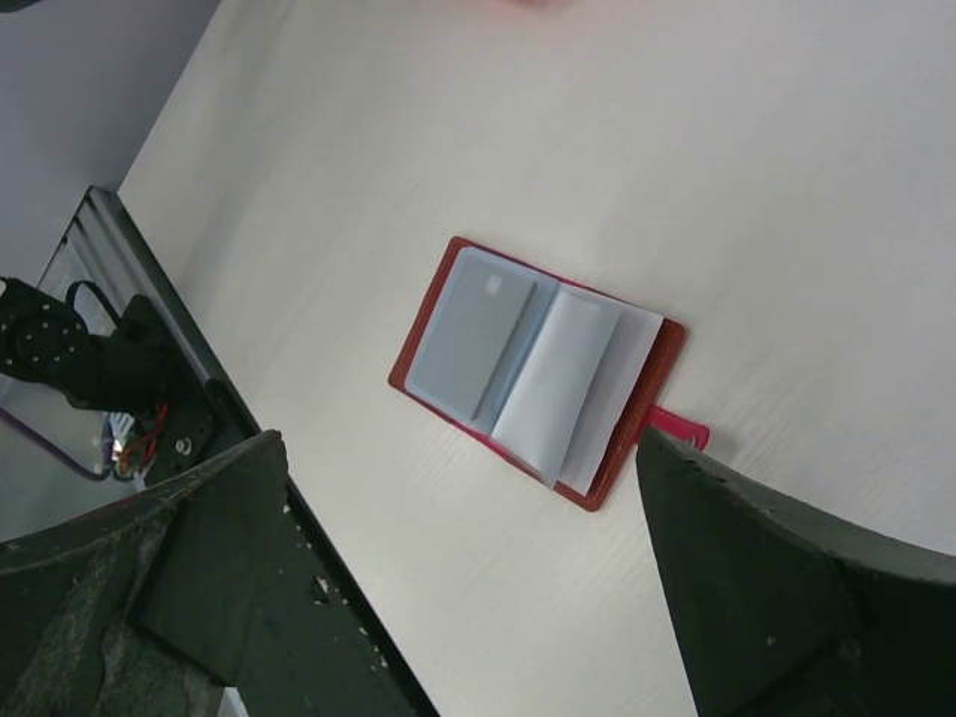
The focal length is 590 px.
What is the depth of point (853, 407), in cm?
24.5
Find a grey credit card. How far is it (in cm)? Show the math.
Pixel: (466, 339)
Endpoints: (435, 405), (501, 266)
Size in pixels = √((501 − 435)² + (405 − 266)²) = 154 px
Actual size ≈ 9.1 cm
Distance from the camera = focal length × actual size ÷ size in pixels = 590 × 9.1 ÷ 154 = 34.9 cm
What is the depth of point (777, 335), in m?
0.265
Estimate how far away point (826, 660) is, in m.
0.072
